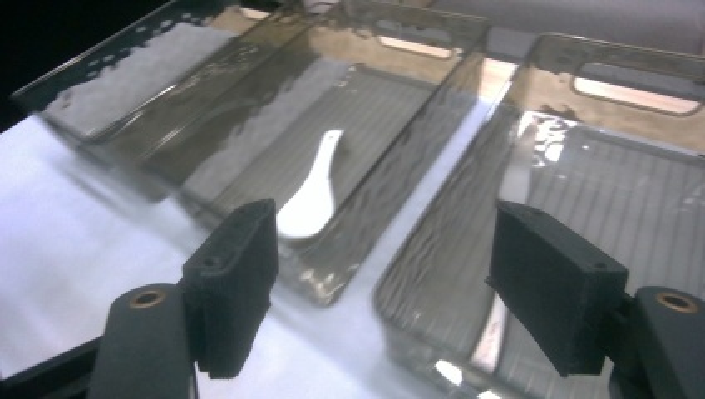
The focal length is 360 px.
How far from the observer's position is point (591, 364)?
0.07m

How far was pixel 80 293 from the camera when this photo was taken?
0.913ft

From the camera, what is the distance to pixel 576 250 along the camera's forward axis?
7.4 centimetres

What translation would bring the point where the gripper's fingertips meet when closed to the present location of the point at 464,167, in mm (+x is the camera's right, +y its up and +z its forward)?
(62, 30, 115)

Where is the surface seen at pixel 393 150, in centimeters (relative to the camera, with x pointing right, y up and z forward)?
(2.6, 3.2, 22.8)

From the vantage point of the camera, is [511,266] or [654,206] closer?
[511,266]

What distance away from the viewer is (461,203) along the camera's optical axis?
270mm

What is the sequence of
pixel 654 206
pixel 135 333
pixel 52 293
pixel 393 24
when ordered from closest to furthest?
1. pixel 135 333
2. pixel 654 206
3. pixel 52 293
4. pixel 393 24

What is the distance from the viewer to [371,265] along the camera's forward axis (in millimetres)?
260

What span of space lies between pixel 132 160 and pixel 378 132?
0.695 ft

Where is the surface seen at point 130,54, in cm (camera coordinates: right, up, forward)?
(-24.5, 16.3, 39.8)

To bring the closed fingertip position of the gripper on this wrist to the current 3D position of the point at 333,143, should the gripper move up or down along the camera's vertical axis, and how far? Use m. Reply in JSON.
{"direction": "up", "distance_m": 0.059}

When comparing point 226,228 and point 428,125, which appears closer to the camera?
point 226,228

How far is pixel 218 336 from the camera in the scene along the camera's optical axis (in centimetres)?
6.7

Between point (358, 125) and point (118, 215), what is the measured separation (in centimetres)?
23.5

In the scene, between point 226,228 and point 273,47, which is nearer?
point 226,228

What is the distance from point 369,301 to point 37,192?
35.4 cm

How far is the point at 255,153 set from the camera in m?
0.34

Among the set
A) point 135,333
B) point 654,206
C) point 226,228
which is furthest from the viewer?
point 654,206

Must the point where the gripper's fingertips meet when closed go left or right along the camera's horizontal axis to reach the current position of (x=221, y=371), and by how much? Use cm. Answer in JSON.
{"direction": "left", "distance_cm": 3.4}

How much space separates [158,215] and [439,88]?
0.844ft

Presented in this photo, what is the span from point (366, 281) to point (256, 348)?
84mm

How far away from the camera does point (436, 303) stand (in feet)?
0.77

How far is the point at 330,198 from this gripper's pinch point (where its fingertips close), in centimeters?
17.3

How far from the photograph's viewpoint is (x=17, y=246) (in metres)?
0.32

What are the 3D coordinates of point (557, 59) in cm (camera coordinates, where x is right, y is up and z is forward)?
(16.5, 11.3, 28.5)

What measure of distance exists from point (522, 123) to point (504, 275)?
27.0 centimetres
